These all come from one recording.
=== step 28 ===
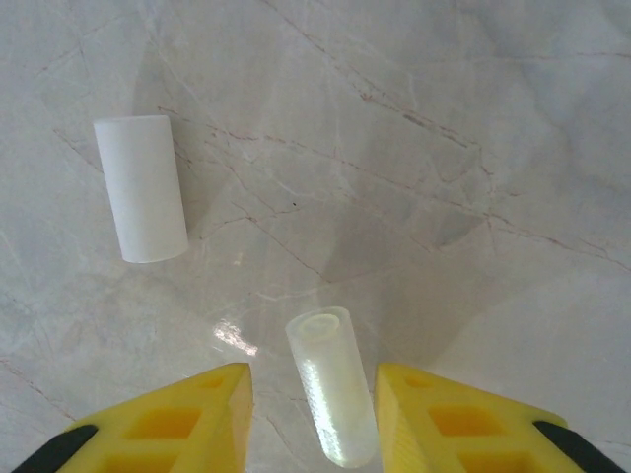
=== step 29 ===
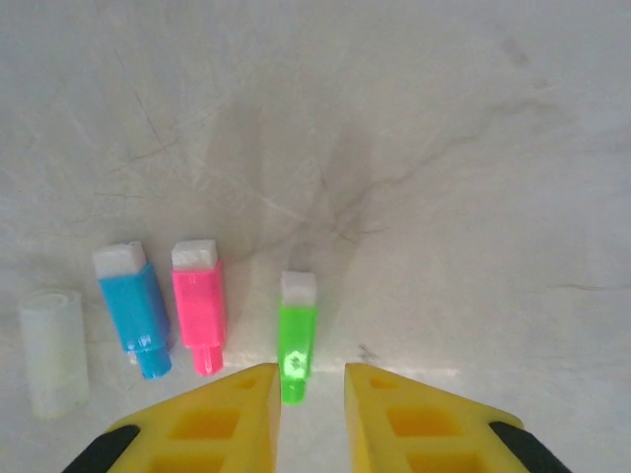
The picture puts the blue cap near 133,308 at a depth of 10.8 centimetres.
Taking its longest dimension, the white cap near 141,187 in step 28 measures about 3.2 centimetres.
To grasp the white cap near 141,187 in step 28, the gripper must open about 1.5 centimetres.
